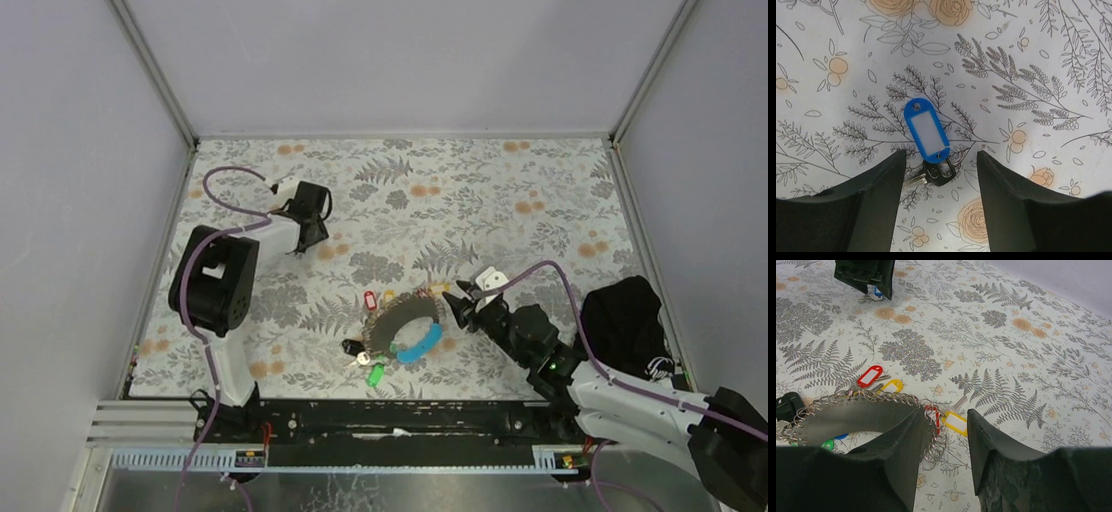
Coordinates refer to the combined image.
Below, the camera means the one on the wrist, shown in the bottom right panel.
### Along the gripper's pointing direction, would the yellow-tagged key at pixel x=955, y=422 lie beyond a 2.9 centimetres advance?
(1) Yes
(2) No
(1)

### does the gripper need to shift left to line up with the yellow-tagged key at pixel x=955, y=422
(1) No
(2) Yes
(1)

